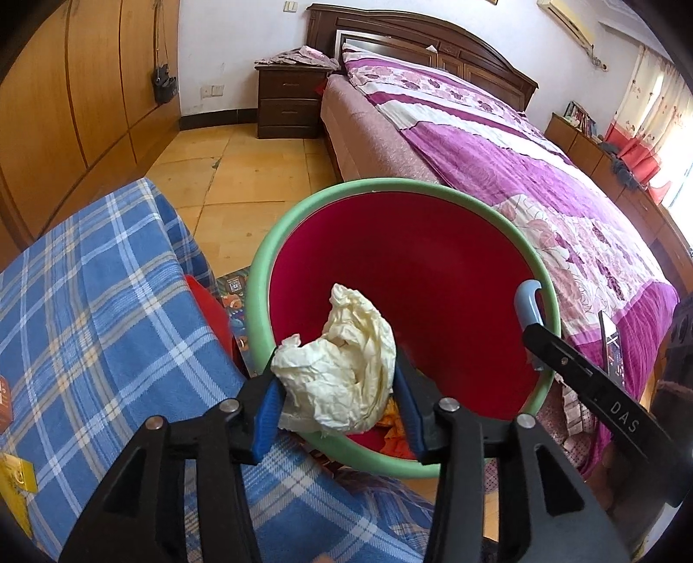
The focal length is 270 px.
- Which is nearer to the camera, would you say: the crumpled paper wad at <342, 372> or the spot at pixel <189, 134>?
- The crumpled paper wad at <342, 372>
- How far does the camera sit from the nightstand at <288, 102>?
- Around 132.1 cm
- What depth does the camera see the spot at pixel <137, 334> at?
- Around 14.1 cm
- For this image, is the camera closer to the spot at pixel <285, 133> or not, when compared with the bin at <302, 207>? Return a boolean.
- False
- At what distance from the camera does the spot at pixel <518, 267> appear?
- Around 21.2 cm
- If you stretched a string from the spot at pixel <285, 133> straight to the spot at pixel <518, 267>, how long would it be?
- Around 169.7 cm
